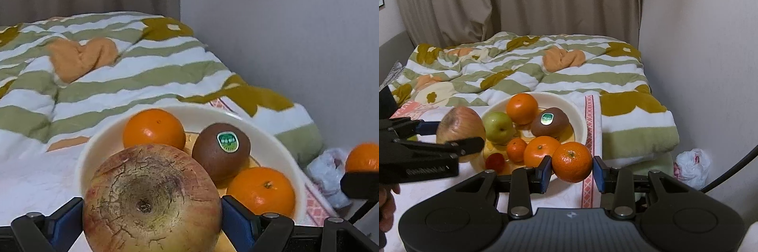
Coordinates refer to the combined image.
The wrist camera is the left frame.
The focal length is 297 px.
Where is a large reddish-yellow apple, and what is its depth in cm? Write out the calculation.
Pixel: (151, 213)
Endpoints: (83, 216), (221, 210)
Size in pixels = √((221 − 83)² + (216 − 210)²) = 138 px
True size ≈ 6.3 cm
Distance from the camera = focal length × true size ÷ size in pixels = 297 × 6.3 ÷ 138 = 13.6 cm
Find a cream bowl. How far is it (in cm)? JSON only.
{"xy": [274, 153], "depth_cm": 27.9}
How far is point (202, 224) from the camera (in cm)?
12.4
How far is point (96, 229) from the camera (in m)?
0.13
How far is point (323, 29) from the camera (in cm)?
64.0
